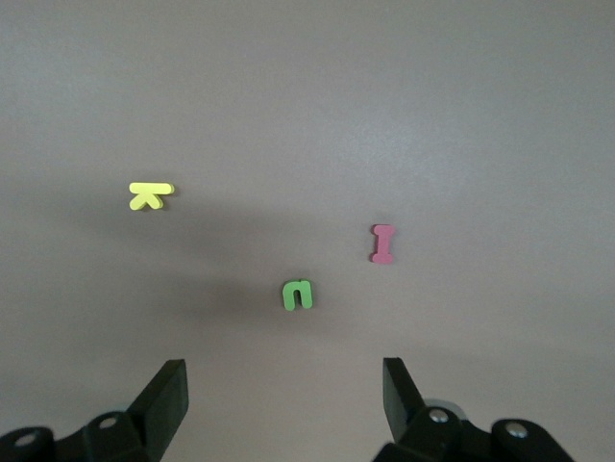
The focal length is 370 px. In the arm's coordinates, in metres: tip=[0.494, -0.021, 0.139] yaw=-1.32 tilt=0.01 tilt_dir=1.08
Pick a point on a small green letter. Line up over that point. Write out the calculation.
Small green letter: pixel (302, 286)
Going straight down, the gripper lands at: (295, 286)
Offset right in the image ~ 0.005 m
Offset up in the image ~ 0.000 m
Image right, in the arm's axes = (cos(yaw), sin(yaw)) = (cos(-1.32), sin(-1.32)) = (0.248, -0.969)
Image up, in the arm's axes = (-sin(yaw), cos(yaw)) = (0.969, 0.248)
Move = offset right * image right + offset up * image up = 0.005 * (0.248, -0.969) + 0.000 * (0.969, 0.248) = (0.001, -0.005) m
Target = tip + move = (0.494, -0.021) + (0.001, -0.005) = (0.495, -0.026) m
Length of the move = sqrt(0.001**2 + (-0.005)**2) = 0.005 m
Lined up before the move (within 0.02 m)? 0.005 < 0.02, so yes
